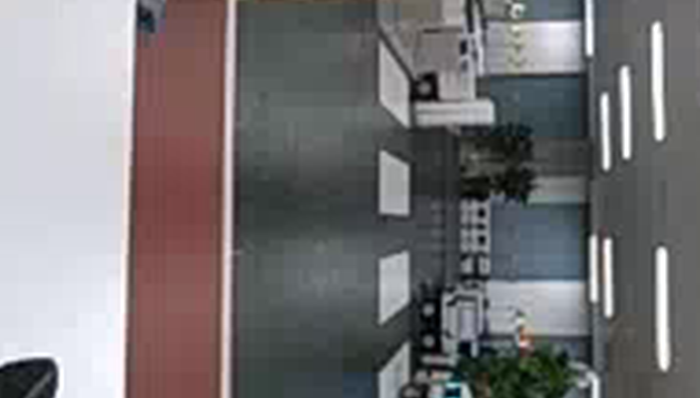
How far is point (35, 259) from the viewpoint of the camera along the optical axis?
1.563 ft

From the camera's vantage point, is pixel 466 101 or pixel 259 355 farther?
pixel 466 101

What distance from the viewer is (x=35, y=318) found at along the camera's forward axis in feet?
1.57

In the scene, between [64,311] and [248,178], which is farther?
[248,178]

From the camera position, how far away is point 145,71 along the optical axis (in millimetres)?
2510

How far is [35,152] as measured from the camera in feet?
1.56

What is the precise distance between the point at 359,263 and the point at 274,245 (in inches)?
81.97

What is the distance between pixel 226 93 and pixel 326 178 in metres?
1.72

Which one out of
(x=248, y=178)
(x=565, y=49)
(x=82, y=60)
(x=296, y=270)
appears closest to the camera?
(x=82, y=60)

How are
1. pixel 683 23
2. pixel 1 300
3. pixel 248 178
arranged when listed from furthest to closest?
pixel 683 23 → pixel 248 178 → pixel 1 300

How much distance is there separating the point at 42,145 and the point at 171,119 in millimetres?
2269

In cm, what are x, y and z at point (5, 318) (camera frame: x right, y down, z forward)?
(-19.0, 6.6, 44.9)

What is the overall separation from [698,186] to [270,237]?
4649mm

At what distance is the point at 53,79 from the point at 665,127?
27.945 ft

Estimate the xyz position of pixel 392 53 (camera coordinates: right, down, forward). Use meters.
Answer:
(0.401, -1.375, 7.484)

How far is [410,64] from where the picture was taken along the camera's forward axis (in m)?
8.61

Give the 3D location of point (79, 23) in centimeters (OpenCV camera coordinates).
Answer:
(-17.5, -11.4, 51.7)

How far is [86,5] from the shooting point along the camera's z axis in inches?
20.74

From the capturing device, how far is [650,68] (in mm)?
9219

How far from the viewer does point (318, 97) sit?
15.455ft

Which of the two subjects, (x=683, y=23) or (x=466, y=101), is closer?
(x=683, y=23)

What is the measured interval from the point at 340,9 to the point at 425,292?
5.22 meters

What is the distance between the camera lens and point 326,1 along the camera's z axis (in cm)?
486.0
